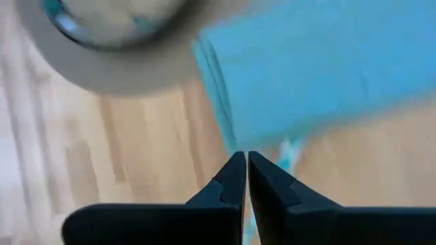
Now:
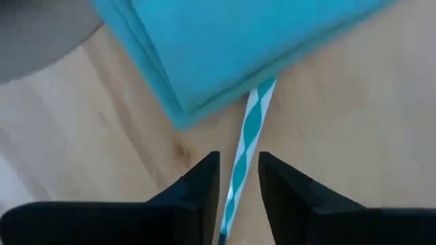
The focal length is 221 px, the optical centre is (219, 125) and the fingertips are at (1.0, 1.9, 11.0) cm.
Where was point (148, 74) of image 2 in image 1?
[218, 115]
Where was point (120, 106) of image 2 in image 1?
[192, 133]
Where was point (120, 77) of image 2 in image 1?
[199, 114]
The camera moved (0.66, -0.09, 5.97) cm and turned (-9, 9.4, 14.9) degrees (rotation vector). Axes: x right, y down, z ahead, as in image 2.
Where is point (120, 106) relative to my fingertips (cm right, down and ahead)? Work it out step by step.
Match in image 1: (192, 133)
Lens distortion: small
With the camera's turn undone = (192, 133) rotated by (9, -9.4, -14.9) degrees = (153, 110)
Disparity in x = 153 - 120 = 33 px
Pixels from centre = 153 - 219 = -66 px
Depth = (focal length · move right - pixels from centre · move ahead) / disparity = (221 · 0.66 - (-66) · 5.97) / 33 = (145.86 - (-394.02)) / 33 = 539.88 / 33 = 16.4 cm
Right of the camera = (x - centre x) · depth / focal length = (120 - 219) · 16.4 / 221 = -7.3 cm
Down from the camera = (y - centre y) · depth / focal length = (106 - 125) · 16.4 / 221 = -1.4 cm
From the fingertips = (right, down, depth) - fingertips = (-7.3, -1.4, 16.4) - (1.0, 1.9, 11.0) = (-8.3, -3.3, 5.4) cm
Between the fingers? no
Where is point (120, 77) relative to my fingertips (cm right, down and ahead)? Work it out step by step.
Match in image 1: (199, 114)
Lens distortion: small
With the camera's turn undone = (199, 114) rotated by (9, -9.4, -14.9) degrees = (154, 89)
Disparity in x = 154 - 120 = 34 px
Pixels from centre = 154 - 219 = -65 px
Depth = (focal length · move right - pixels from centre · move ahead) / disparity = (221 · 0.66 - (-65) · 5.97) / 34 = (145.86 - (-388.05)) / 34 = 533.91 / 34 = 15.7 cm
Right of the camera = (x - centre x) · depth / focal length = (120 - 219) · 15.7 / 221 = -7.0 cm
Down from the camera = (y - centre y) · depth / focal length = (77 - 125) · 15.7 / 221 = -3.4 cm
From the fingertips = (right, down, depth) - fingertips = (-7.0, -3.4, 15.7) - (1.0, 1.9, 11.0) = (-8.0, -5.3, 4.7) cm
Between the fingers? no
